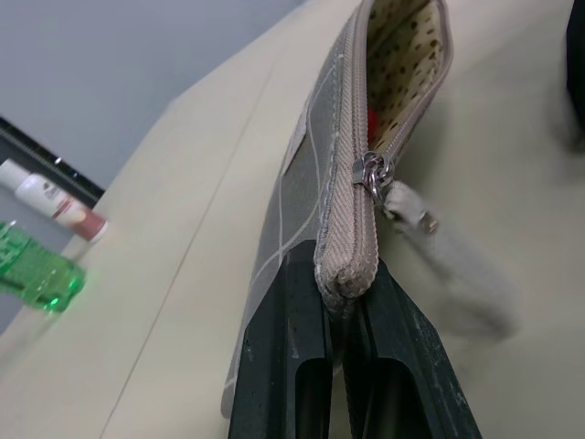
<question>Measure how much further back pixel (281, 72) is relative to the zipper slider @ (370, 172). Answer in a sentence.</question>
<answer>Taking the zipper slider @ (370, 172) as the reference, pixel (281, 72) is farther away by 370 millimetres.</answer>
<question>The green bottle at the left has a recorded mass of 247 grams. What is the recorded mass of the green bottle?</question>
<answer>247 grams</answer>
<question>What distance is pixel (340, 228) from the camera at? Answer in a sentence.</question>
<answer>The distance between the lens and pixel (340, 228) is 71 millimetres.</answer>
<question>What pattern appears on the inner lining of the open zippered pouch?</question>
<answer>Small dark dots</answer>
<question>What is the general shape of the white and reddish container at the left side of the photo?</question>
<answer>Cylindrical</answer>
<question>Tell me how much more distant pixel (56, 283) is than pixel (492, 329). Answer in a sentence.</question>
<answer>Relative to pixel (492, 329), pixel (56, 283) is further back by 290 millimetres.</answer>
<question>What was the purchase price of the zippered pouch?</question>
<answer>The photo cannot tell.</answer>
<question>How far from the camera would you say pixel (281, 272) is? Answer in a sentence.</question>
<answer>Measured from the camera, pixel (281, 272) is 75 millimetres away.</answer>
